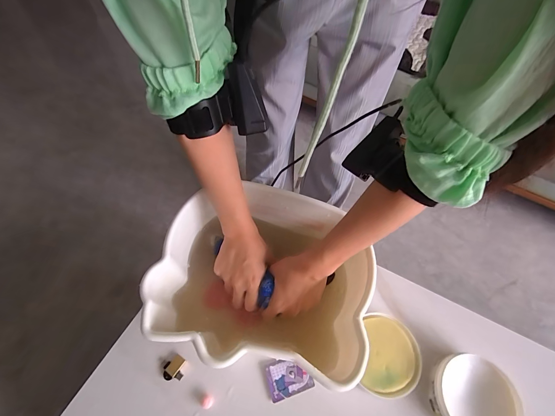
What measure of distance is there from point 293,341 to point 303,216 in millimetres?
172

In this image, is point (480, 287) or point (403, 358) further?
point (480, 287)

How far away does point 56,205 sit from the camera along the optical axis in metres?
0.966

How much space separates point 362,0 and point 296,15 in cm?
28.5

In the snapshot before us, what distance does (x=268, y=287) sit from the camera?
373 mm

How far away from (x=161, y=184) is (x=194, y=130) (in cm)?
79.8

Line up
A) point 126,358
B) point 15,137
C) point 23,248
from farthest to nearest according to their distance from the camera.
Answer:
1. point 15,137
2. point 23,248
3. point 126,358

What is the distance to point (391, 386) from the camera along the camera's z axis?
0.364 m

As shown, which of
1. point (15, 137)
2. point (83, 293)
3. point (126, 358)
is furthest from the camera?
point (15, 137)

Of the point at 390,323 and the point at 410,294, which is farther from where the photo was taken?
the point at 410,294

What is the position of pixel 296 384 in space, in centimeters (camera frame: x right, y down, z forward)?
(2.5, 23.7, 37.5)

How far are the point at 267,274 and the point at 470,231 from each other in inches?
38.92

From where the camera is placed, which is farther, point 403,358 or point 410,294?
point 410,294

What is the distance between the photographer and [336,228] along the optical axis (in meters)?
0.321

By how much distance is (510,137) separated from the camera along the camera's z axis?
198 mm

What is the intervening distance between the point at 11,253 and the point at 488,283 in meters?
1.519

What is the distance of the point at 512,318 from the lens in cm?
84.9

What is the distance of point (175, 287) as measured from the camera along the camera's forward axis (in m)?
0.382

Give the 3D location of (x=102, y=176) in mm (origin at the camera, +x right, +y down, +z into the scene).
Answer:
(-679, -122, 1089)

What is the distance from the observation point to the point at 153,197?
97.9cm

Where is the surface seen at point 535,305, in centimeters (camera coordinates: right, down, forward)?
(81.5, 30.7, 88.4)

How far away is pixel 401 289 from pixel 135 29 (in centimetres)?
47.7

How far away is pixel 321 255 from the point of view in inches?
13.14
